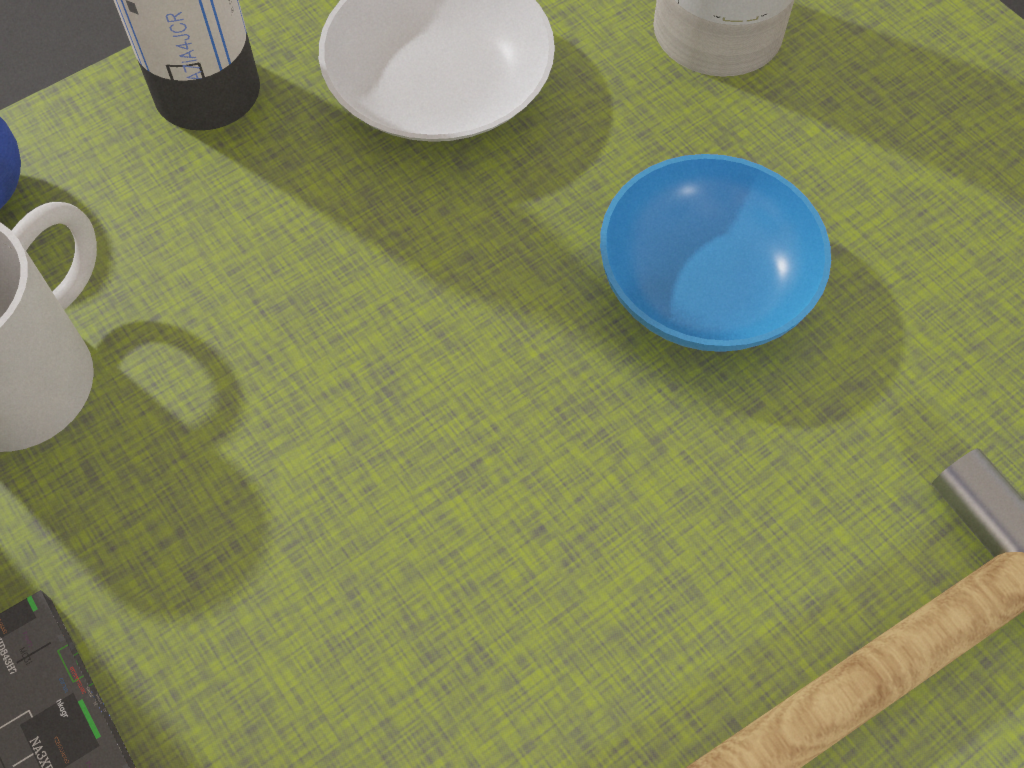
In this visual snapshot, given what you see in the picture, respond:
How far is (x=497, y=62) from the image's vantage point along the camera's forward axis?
0.67m

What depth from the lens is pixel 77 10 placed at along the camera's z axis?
181.0 centimetres

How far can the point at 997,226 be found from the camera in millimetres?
621

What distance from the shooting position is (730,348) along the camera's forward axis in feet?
1.81

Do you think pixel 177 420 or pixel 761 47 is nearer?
pixel 177 420

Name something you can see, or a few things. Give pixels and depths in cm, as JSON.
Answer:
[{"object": "bowl", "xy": [714, 252], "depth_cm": 60.7}]

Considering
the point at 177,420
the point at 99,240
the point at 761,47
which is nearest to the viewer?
the point at 177,420

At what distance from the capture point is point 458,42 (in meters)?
0.67

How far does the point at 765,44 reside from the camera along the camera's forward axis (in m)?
0.65

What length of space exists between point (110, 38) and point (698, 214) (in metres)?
1.44

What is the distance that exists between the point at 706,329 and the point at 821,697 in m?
0.19

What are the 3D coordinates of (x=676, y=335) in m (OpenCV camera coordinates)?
(0.077, -0.023, 0.551)

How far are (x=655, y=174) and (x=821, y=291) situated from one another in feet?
0.34

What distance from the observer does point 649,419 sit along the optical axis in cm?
56.7

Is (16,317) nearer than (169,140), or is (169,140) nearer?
(16,317)

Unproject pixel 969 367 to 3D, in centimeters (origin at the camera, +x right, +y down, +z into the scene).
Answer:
(22.7, -0.8, 58.1)

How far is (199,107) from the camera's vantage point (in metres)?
0.63

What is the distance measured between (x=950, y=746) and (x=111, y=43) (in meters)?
1.65
